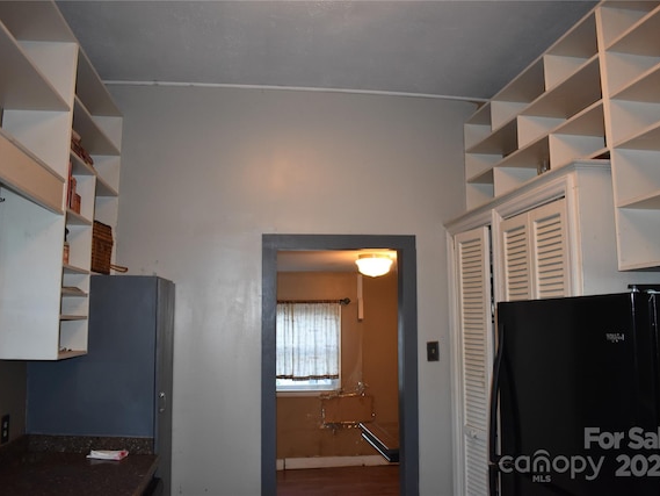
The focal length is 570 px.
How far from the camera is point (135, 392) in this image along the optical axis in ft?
8.49

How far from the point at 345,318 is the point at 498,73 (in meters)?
4.70

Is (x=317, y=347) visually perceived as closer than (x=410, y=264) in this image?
No

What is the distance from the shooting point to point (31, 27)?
209 cm

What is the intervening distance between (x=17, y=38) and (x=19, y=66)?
1.34 ft

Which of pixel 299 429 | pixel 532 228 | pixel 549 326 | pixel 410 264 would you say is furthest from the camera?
pixel 299 429

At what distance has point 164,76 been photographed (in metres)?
3.08

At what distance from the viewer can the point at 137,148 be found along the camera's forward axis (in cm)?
316

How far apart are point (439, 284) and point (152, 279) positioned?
158cm

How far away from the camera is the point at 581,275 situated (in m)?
2.03

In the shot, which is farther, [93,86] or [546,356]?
[93,86]

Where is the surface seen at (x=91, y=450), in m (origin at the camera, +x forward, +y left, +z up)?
(2.56, 1.07, -0.90)

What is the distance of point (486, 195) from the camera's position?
11.0 ft

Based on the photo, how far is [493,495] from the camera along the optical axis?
201cm

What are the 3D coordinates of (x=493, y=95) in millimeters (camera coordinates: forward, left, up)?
(3312, -948, 881)

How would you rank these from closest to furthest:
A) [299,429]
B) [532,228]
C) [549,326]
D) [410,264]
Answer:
[549,326]
[532,228]
[410,264]
[299,429]

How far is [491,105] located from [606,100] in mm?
1038

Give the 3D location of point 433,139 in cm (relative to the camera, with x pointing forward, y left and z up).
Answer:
(337, -61, 64)

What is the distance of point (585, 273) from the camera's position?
2025mm

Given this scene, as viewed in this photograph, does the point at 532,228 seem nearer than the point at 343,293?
Yes

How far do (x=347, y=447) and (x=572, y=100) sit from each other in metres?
5.32

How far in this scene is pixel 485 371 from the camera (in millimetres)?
2812

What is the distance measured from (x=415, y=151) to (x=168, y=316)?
1661 mm
